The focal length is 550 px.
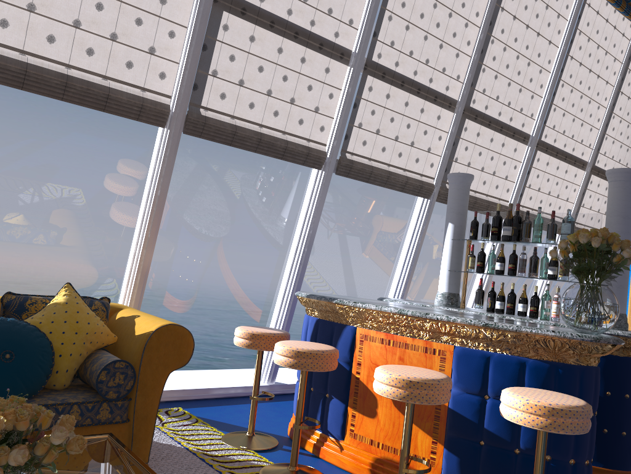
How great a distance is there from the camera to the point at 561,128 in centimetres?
712

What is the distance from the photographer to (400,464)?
8.97ft

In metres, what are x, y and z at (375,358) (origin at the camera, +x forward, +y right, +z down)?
(3.43, 0.30, 0.72)

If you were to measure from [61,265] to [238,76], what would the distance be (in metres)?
21.1

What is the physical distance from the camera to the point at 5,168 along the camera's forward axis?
2162 cm

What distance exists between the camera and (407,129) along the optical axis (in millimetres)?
5507

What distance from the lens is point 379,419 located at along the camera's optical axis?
336 cm

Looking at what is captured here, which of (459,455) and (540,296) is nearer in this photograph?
(459,455)

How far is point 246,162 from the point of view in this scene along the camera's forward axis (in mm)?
25930

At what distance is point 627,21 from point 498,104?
8.94 ft

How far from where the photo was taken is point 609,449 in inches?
143

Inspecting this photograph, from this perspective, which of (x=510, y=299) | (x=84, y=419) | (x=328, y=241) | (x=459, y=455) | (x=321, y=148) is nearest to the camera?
(x=84, y=419)

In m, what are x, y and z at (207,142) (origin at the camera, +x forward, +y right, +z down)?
(25.38, -5.54, -4.66)

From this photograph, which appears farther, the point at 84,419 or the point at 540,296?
the point at 540,296

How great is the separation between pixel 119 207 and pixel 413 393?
75.3ft

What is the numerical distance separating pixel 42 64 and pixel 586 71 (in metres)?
6.40

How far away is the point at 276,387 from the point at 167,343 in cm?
246

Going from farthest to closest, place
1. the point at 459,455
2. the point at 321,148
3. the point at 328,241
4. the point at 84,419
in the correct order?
the point at 328,241 > the point at 321,148 > the point at 459,455 > the point at 84,419

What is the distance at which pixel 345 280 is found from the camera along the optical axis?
27.4 meters

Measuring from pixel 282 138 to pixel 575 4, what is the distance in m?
4.34

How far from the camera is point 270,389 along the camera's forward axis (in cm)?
530

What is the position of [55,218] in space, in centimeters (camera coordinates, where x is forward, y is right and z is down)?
(2236, -1113, -98)

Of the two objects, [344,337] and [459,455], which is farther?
[344,337]
